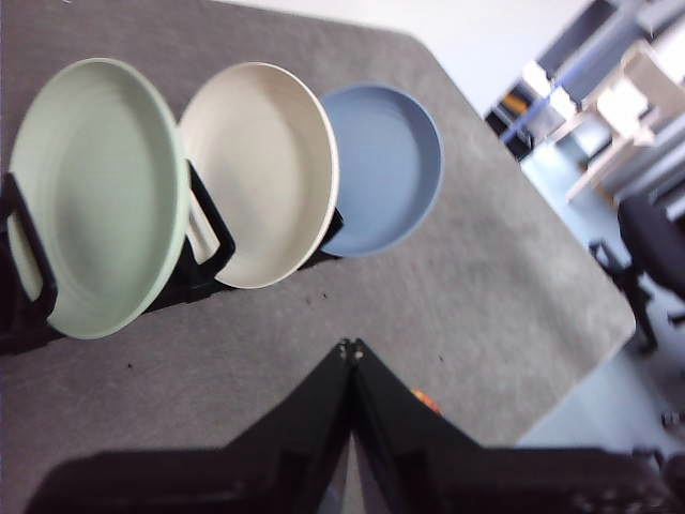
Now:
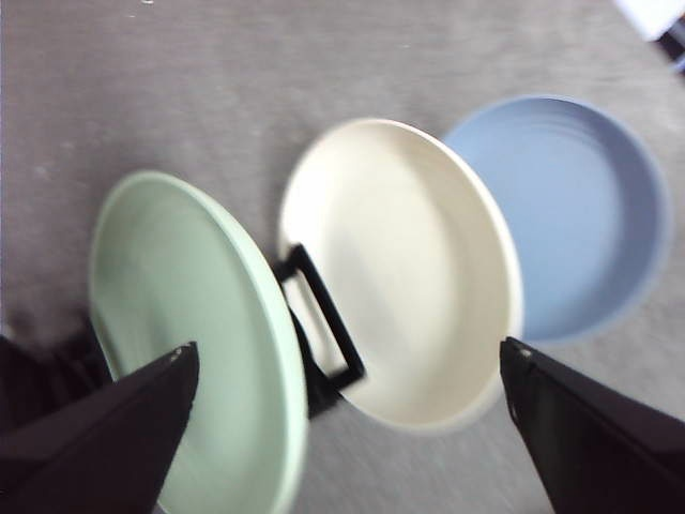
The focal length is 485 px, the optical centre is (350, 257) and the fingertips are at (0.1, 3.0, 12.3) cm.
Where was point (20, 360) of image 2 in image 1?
out of view
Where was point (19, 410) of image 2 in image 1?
out of view
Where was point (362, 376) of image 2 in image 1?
[232, 251]
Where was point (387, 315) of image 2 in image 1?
[253, 214]
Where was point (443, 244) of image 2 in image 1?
[295, 156]
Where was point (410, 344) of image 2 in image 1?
[269, 232]
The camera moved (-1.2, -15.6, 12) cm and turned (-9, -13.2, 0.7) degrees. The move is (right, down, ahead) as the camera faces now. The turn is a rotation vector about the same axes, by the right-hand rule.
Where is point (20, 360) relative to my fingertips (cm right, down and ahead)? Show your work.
Match in image 1: out of view, so can't triangulate
Depth by eye ≈ 29.5 cm
Right of the camera ≈ -19.9 cm
Down from the camera ≈ 6.2 cm
Offset = (right, down, depth) - fingertips = (-19.9, 6.2, 29.5) - (0.1, 3.0, 12.3) = (-20.0, 3.2, 17.2) cm
Between the fingers? no
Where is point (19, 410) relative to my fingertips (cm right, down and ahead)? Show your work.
Match in image 1: out of view, so can't triangulate
Depth by eye ≈ 26.8 cm
Right of the camera = (x - centre x) * depth / focal length = (19 - 350) * 26.8 / 485 = -18.3 cm
Down from the camera = (y - centre y) * depth / focal length = (410 - 257) * 26.8 / 485 = 8.5 cm
Offset = (right, down, depth) - fingertips = (-18.3, 8.5, 26.8) - (0.1, 3.0, 12.3) = (-18.4, 5.5, 14.5) cm
Between the fingers? no
